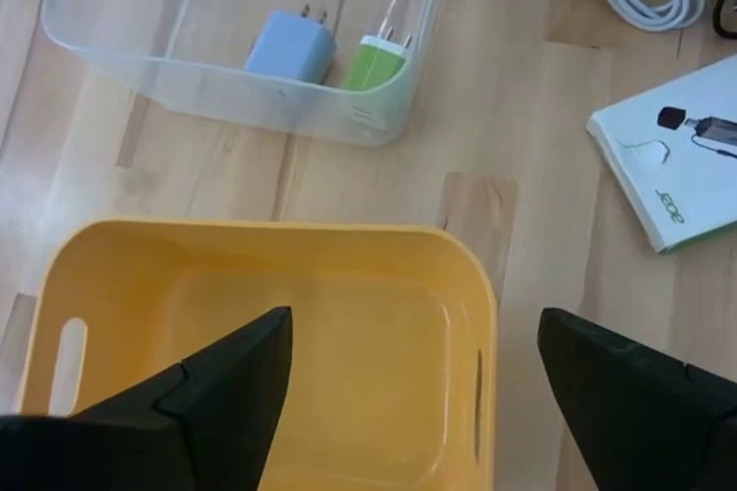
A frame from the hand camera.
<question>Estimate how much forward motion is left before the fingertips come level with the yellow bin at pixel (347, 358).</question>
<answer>roughly 4.9 in</answer>
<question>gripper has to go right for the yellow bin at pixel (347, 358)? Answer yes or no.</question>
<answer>no</answer>
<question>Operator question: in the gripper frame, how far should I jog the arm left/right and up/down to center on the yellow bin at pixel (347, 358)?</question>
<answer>left: 1.1 in, down: 3.6 in</answer>
